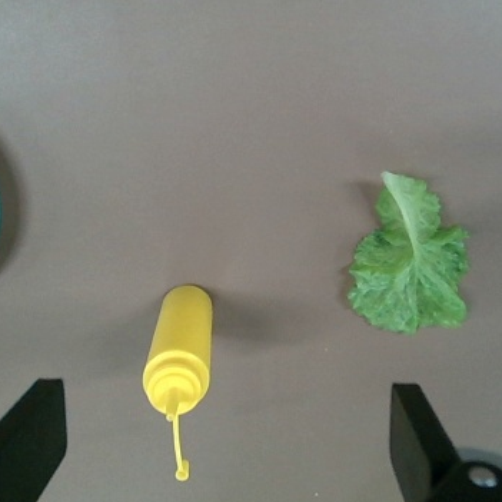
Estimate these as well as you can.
**Question:** What's the horizontal offset of the yellow squeeze bottle from the tool tip in this view? Reply in plain English.
**Answer:** To line the gripper up with the yellow squeeze bottle, it needs to move 5.2 cm left.

**Question:** How far away along the pointing direction is the yellow squeeze bottle from the gripper fingertips? Reply in plain English.
**Answer:** Along the tool axis, the yellow squeeze bottle sits beyond the tool tip by 20.9 cm.

**Question:** what is distance of the leaf to the camera
Reply in plain English.
**Answer:** The leaf has a depth from the camera of 50.0 cm.

**Question:** Does the leaf appear on the left or right relative to the tool tip? Reply in plain English.
**Answer:** Compared with the jaws, the leaf is off to the right.

